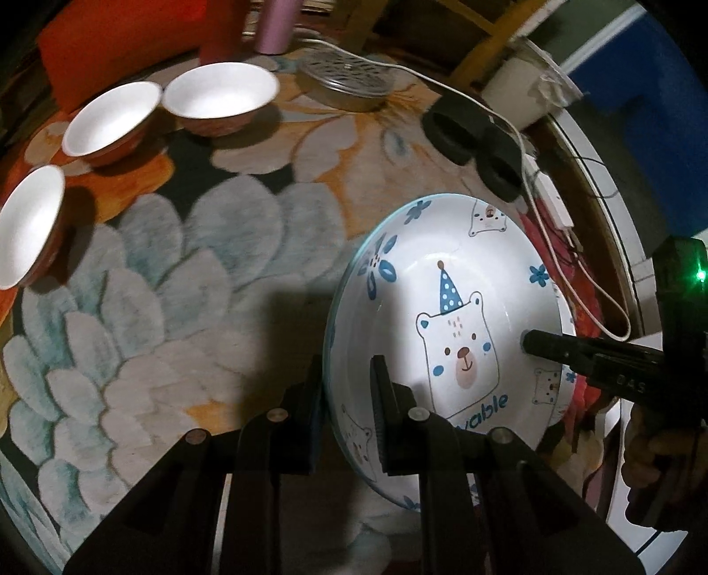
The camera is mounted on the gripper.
Judging by depth only, is the spot at (247, 449) nearer to the viewer than the spot at (185, 361)? (yes/no)
Answer: Yes.
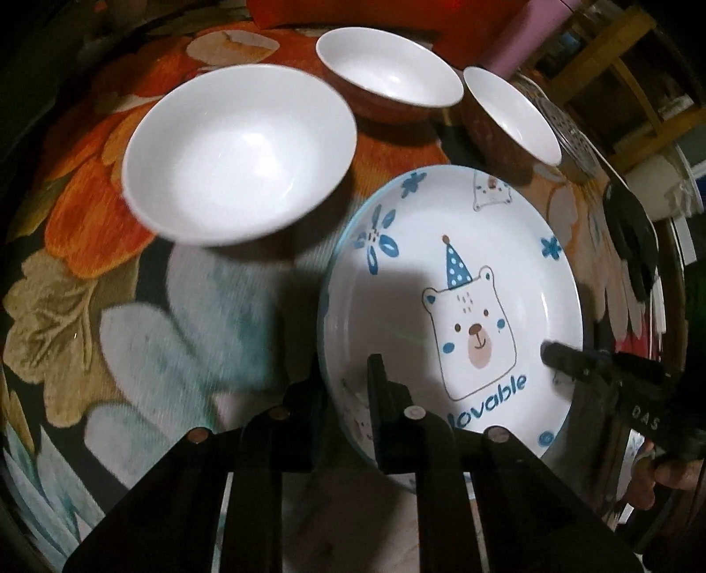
Judging by depth only, is the spot at (269, 246) nearer to the viewer than the spot at (549, 156)? (yes/no)
Answer: Yes.
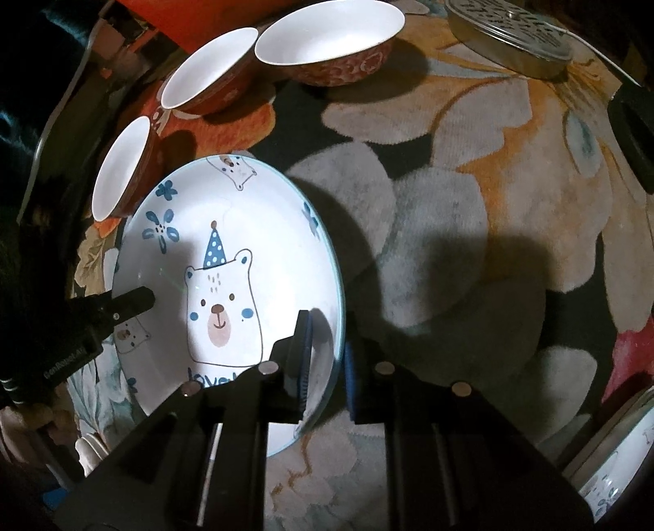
Judging by depth only, is the spot at (263, 105) nearer to the viewer than the spot at (368, 196)? (yes/no)
Answer: No.
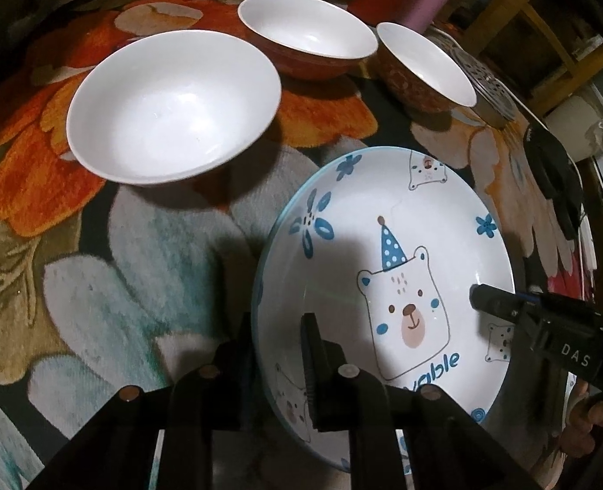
Judging by depth only, is the spot at (257, 292) nearer to the viewer than the spot at (203, 288)? (yes/no)
Answer: Yes.
